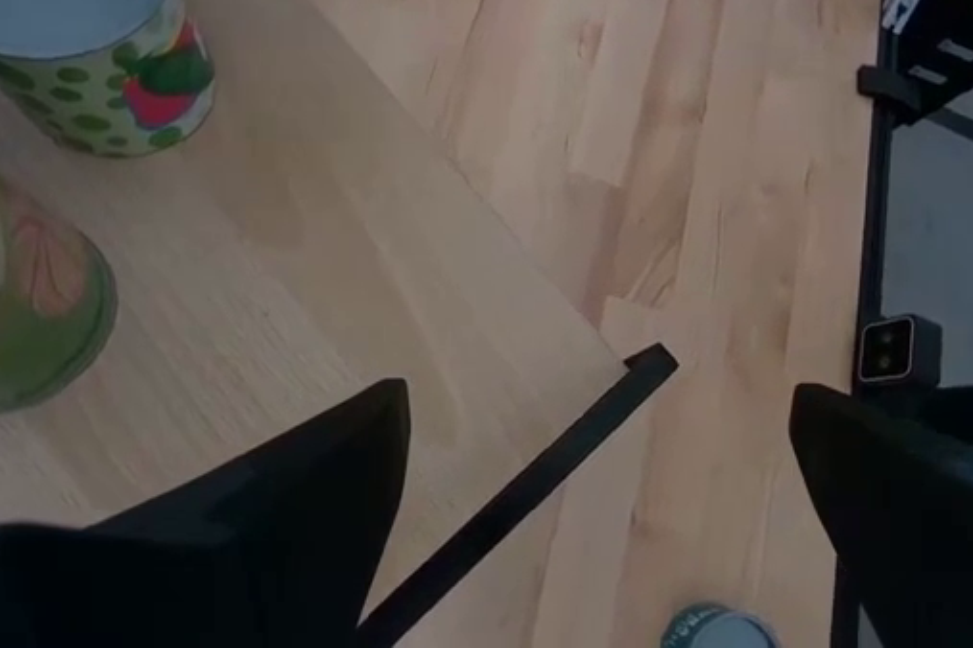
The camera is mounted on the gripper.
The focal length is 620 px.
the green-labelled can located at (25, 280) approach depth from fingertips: 4.8 cm.
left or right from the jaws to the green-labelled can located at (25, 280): Left.
